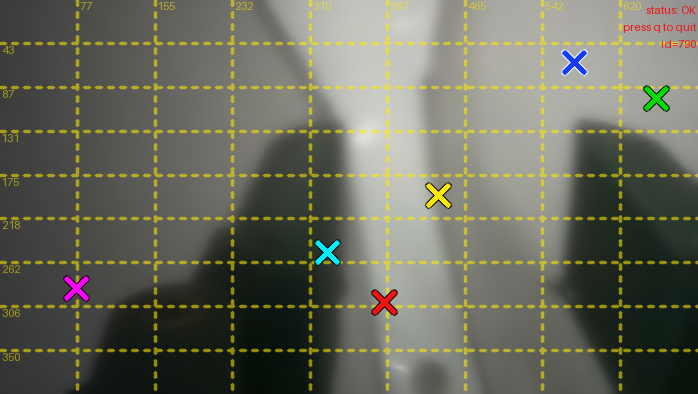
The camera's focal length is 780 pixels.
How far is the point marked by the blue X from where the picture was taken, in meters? 0.143 m or so.
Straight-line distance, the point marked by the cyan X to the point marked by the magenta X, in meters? Somewhere around 0.089 m.
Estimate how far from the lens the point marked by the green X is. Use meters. Its depth is about 0.138 m.
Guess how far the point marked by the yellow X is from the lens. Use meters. 0.143 m, roughly.
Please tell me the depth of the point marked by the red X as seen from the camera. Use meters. About 0.141 m from the camera.
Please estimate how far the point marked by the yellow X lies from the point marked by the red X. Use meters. I get 0.022 m.
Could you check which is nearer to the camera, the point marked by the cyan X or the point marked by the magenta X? I'd say the point marked by the cyan X.
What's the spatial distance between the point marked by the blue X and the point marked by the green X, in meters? Approximately 0.016 m.
